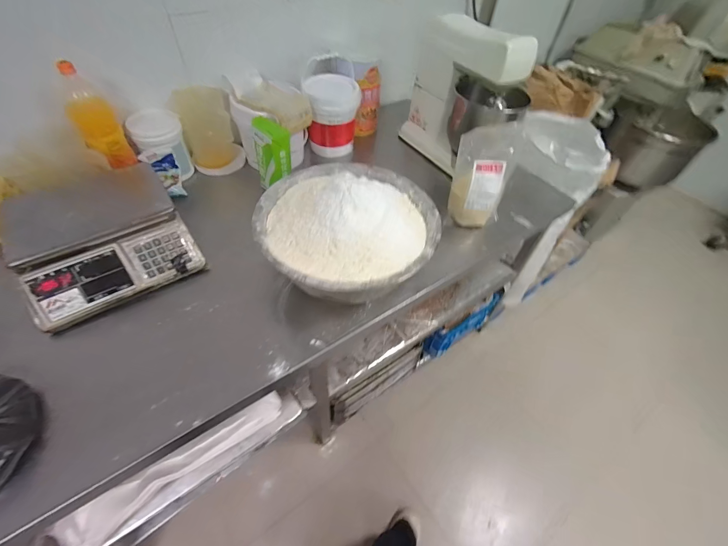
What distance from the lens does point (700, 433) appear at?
1775mm

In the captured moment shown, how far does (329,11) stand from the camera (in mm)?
1151

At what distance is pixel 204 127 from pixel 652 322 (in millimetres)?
2502

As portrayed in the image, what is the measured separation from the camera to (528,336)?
1.756 metres

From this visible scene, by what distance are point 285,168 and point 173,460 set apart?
778mm

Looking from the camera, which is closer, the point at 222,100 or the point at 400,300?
the point at 400,300

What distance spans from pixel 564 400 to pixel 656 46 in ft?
5.515

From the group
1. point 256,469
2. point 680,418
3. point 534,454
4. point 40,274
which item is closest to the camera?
point 40,274

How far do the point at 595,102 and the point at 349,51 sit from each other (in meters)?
1.233

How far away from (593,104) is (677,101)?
1.202 feet

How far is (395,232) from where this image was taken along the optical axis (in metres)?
0.701

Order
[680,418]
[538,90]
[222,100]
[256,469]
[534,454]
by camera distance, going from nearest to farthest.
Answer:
[222,100], [256,469], [534,454], [538,90], [680,418]

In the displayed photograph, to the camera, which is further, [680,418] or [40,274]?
[680,418]

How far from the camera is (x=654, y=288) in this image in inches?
84.38

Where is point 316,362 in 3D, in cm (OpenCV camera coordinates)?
(-13.4, 25.4, 96.8)

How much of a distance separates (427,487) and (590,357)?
3.579ft

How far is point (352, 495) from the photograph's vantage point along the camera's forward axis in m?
1.276

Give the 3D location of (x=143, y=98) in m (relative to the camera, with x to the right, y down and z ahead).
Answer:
(-0.613, -0.485, 0.948)

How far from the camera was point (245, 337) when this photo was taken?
72.8cm

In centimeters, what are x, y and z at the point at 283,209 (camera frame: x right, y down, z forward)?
(-18.6, -14.5, 78.4)

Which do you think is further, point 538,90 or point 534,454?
point 538,90

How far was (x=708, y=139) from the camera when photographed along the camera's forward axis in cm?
165.2

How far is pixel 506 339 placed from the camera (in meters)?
1.743
